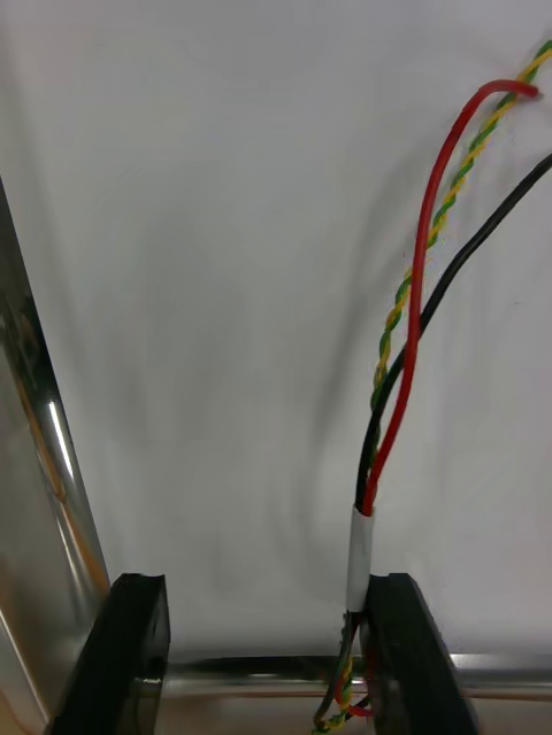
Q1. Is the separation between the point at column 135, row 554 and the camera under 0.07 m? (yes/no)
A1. No

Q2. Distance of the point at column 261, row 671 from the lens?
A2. Approx. 0.162 m

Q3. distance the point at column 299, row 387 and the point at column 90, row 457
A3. Approx. 0.063 m

